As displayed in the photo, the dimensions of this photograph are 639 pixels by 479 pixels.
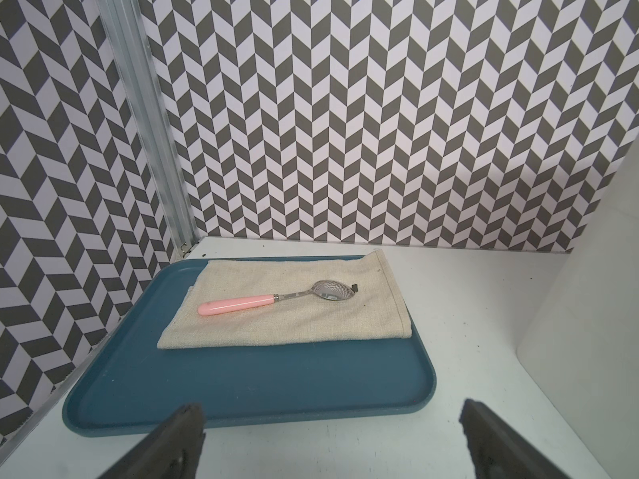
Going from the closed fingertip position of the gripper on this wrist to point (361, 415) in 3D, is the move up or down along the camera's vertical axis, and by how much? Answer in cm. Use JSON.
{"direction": "down", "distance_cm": 8.1}

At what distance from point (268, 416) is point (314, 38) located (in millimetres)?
430

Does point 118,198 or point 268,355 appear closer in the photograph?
point 268,355

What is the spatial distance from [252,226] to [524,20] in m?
0.485

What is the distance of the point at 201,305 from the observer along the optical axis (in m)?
0.303

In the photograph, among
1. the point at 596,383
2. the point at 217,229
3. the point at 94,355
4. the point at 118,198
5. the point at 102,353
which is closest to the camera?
the point at 596,383

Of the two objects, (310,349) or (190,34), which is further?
(190,34)

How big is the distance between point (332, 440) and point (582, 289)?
223mm

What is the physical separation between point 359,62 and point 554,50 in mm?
257

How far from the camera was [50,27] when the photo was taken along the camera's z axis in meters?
0.290

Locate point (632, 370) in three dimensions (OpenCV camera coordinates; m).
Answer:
(0.208, 0.081, 0.172)

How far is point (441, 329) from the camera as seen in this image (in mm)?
304

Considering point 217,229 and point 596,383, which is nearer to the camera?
point 596,383

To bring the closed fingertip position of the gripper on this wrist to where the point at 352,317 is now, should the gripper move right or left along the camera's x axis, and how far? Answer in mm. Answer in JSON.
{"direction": "right", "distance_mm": 37}

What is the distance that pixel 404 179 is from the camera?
462mm

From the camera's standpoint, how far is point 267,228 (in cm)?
51.3

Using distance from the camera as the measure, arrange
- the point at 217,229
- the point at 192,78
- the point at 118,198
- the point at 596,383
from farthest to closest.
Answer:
the point at 217,229 → the point at 192,78 → the point at 118,198 → the point at 596,383

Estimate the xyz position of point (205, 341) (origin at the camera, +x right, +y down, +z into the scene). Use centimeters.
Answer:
(-11.5, 9.9, 26.7)

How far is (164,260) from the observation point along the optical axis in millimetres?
469

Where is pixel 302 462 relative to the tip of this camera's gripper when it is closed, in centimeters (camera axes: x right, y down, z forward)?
(-1.3, 9.9, 9.8)

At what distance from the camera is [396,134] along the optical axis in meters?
0.433

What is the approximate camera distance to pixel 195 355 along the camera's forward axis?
0.869ft

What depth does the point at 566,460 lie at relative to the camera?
0.193m

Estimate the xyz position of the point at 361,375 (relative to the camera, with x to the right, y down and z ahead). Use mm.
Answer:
(40, 121, 248)

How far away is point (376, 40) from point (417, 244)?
0.313 meters

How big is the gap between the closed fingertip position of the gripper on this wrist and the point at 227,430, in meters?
0.163

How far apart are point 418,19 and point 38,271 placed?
52.5cm
